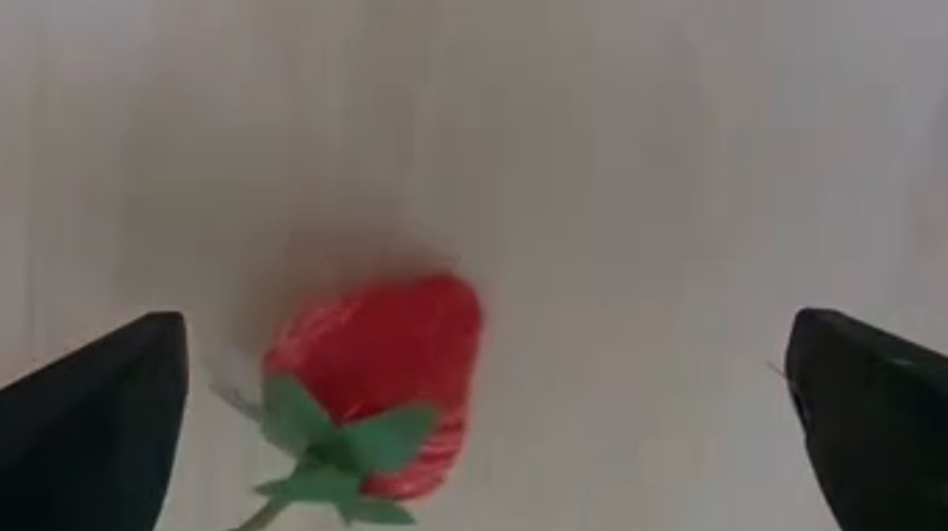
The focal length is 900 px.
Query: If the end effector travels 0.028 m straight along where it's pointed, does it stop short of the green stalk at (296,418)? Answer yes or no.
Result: No
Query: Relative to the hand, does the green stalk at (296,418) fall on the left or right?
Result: Left
